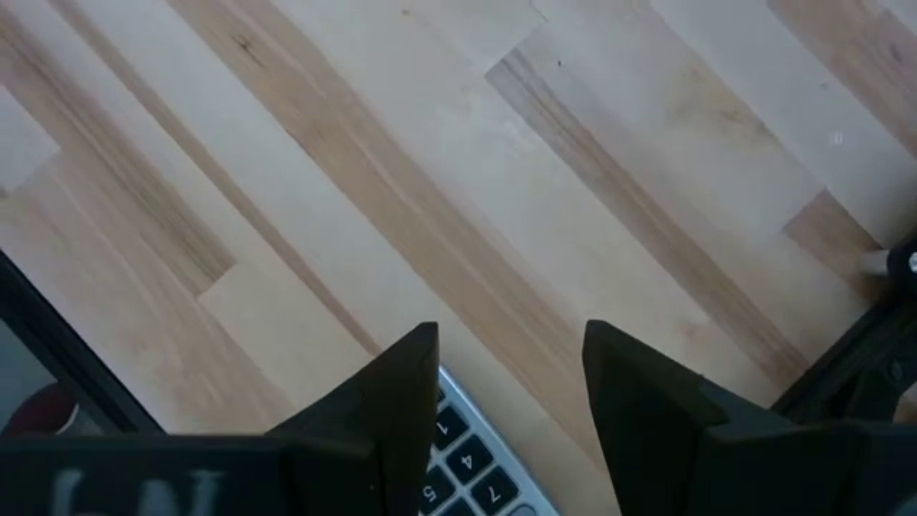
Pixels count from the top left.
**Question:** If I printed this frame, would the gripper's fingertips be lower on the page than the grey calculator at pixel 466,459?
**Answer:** no

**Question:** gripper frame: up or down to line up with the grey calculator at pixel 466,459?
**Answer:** down

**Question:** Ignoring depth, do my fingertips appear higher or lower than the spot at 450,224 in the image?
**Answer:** lower

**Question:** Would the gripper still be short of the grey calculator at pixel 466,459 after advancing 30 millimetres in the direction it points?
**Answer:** yes

